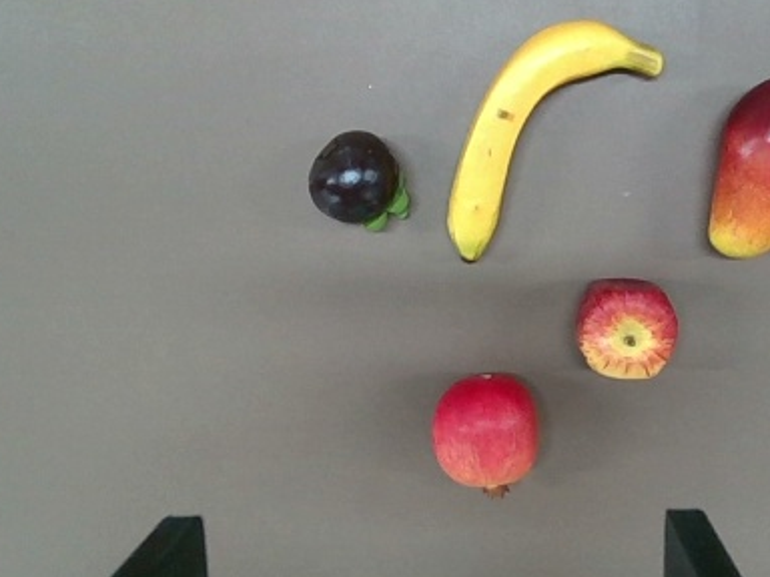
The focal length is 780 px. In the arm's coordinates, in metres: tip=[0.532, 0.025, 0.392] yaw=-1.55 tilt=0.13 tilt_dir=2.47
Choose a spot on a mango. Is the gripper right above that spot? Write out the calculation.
Mango: pixel (768, 167)
Spot straight below the gripper: (520, 221)
Error right in the picture ≈ 0.157 m
Error up in the picture ≈ 0.043 m
Picture right, in the arm's axes = (cos(yaw), sin(yaw)) = (cos(-1.55), sin(-1.55)) = (0.021, -1.000)
Picture up, in the arm's axes = (-sin(yaw), cos(yaw)) = (1.000, 0.021)
Move = error right * picture right + error up * picture up = 0.157 * (0.021, -1.000) + 0.043 * (1.000, 0.021) = (0.046, -0.156) m
Target = tip + move = (0.532, 0.025) + (0.046, -0.156) = (0.578, -0.131) m
Distance to move = sqrt(0.046^2 + (-0.156)^2) = 0.163 m
Lined up (within 0.02 m)? 0.163 >= 0.02, so no
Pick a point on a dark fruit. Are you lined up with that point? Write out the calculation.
Dark fruit: pixel (355, 179)
Spot straight below the gripper: (520, 221)
Error right in the picture ≈ -0.104 m
Error up in the picture ≈ 0.037 m
Picture right, in the arm's axes = (cos(yaw), sin(yaw)) = (cos(-1.55), sin(-1.55)) = (0.021, -1.000)
Picture up, in the arm's axes = (-sin(yaw), cos(yaw)) = (1.000, 0.021)
Move = error right * picture right + error up * picture up = -0.104 * (0.021, -1.000) + 0.037 * (1.000, 0.021) = (0.035, 0.105) m
Target = tip + move = (0.532, 0.025) + (0.035, 0.105) = (0.567, 0.130) m
Distance to move = sqrt(0.035^2 + 0.105^2) = 0.111 m
Lined up (within 0.02 m)? 0.111 >= 0.02, so no
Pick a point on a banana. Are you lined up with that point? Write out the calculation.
Banana: pixel (506, 117)
Spot straight below the gripper: (520, 221)
Error right in the picture ≈ -0.007 m
Error up in the picture ≈ 0.075 m
Picture right, in the arm's axes = (cos(yaw), sin(yaw)) = (cos(-1.55), sin(-1.55)) = (0.021, -1.000)
Picture up, in the arm's axes = (-sin(yaw), cos(yaw)) = (1.000, 0.021)
Move = error right * picture right + error up * picture up = -0.007 * (0.021, -1.000) + 0.075 * (1.000, 0.021) = (0.075, 0.009) m
Target = tip + move = (0.532, 0.025) + (0.075, 0.009) = (0.607, 0.034) m
Distance to move = sqrt(0.075^2 + 0.009^2) = 0.076 m
Lined up (within 0.02 m)? 0.076 >= 0.02, so no
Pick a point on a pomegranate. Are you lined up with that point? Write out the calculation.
Pomegranate: pixel (488, 429)
Spot straight below the gripper: (520, 221)
Error right in the picture ≈ -0.021 m
Error up in the picture ≈ -0.132 m
Picture right, in the arm's axes = (cos(yaw), sin(yaw)) = (cos(-1.55), sin(-1.55)) = (0.021, -1.000)
Picture up, in the arm's axes = (-sin(yaw), cos(yaw)) = (1.000, 0.021)
Move = error right * picture right + error up * picture up = -0.021 * (0.021, -1.000) + (-0.132) * (1.000, 0.021) = (-0.132, 0.018) m
Target = tip + move = (0.532, 0.025) + (-0.132, 0.018) = (0.400, 0.043) m
Distance to move = sqrt((-0.132)^2 + 0.018^2) = 0.133 m
Lined up (within 0.02 m)? 0.133 >= 0.02, so no
